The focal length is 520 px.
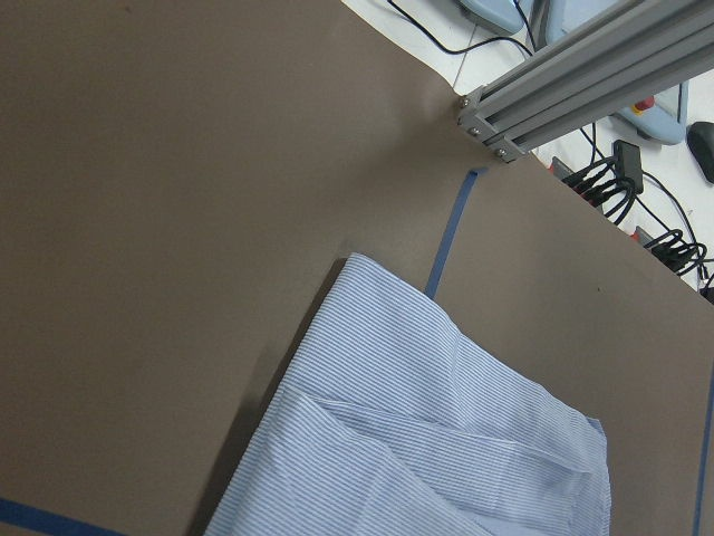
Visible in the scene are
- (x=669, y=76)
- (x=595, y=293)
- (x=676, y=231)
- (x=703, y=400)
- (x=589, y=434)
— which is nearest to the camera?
(x=669, y=76)

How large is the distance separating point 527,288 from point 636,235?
342 millimetres

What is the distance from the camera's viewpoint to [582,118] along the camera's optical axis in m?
0.394

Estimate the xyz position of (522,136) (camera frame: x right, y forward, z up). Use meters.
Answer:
(0.139, 0.437, 0.113)

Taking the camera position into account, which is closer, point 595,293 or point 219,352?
point 219,352

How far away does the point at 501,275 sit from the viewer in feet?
1.484

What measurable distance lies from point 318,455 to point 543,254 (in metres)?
0.281

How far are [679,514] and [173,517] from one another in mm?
500

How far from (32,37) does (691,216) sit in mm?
882

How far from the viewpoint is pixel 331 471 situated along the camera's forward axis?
0.336 meters

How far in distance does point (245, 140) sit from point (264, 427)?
18.9cm

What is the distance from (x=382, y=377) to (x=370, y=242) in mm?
100

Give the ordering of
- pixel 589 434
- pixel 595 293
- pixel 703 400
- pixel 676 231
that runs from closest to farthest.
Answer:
pixel 589 434 → pixel 595 293 → pixel 703 400 → pixel 676 231

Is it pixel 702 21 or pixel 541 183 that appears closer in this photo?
pixel 702 21

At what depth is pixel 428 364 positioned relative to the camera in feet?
1.226

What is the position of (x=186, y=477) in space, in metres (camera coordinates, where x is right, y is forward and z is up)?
(-0.099, 0.302, -0.120)

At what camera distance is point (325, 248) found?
1.217 ft

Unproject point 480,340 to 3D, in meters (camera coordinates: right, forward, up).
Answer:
(0.102, 0.430, -0.057)

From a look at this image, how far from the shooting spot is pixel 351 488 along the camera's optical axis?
0.341 meters

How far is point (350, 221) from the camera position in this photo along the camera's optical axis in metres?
0.385

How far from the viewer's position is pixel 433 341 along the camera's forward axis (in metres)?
0.378

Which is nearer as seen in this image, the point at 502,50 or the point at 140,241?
the point at 140,241

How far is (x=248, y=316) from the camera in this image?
13.20 inches
